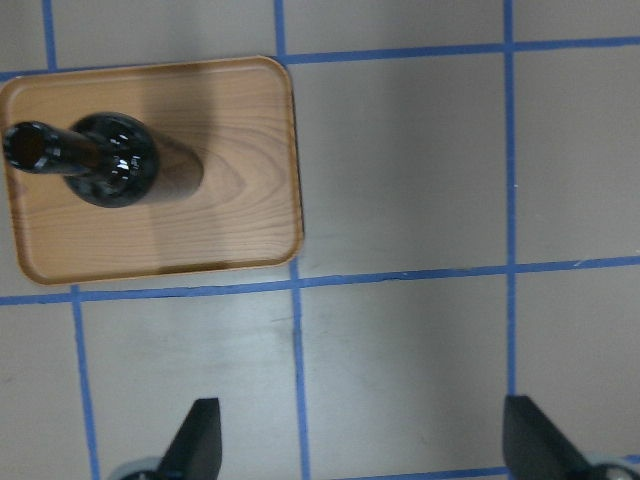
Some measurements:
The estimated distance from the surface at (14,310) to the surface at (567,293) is 62.5 cm.
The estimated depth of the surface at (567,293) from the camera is 53.1 cm.
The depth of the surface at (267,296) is 52.2 cm.
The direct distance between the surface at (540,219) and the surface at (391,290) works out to 18.5 cm.
